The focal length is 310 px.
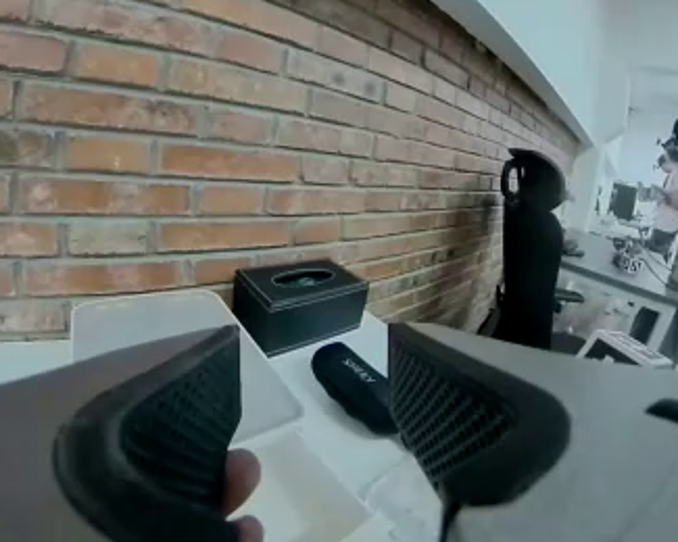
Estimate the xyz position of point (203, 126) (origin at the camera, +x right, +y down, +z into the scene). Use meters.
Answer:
(-0.190, -0.194, 0.376)

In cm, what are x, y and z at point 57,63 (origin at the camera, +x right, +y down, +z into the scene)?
(-32.9, -21.6, 22.4)

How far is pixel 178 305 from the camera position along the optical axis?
401 mm

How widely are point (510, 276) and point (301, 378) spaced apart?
0.839m

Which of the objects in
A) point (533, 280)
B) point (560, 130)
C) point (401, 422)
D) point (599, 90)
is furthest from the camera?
point (599, 90)

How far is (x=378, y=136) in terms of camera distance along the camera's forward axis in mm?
603

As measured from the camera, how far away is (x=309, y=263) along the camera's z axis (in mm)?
593

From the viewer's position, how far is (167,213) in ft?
1.319

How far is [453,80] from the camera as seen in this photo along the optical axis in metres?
0.703

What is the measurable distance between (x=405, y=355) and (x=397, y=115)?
0.634 meters

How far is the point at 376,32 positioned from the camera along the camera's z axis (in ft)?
1.598

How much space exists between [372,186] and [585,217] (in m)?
2.595

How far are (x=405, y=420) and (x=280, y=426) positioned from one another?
21.4cm

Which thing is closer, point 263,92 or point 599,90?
point 263,92

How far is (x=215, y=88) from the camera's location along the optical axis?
362 millimetres

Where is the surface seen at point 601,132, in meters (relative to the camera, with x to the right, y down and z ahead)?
(2.142, -0.943, 1.968)

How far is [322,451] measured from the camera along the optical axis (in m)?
0.357

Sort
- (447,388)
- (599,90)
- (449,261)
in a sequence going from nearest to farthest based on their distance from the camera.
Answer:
1. (447,388)
2. (449,261)
3. (599,90)

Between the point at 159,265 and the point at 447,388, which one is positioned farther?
the point at 159,265

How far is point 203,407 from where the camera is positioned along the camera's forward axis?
82 millimetres

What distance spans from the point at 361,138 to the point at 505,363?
576 millimetres

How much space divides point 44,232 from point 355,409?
17.44 inches

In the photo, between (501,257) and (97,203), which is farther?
(501,257)
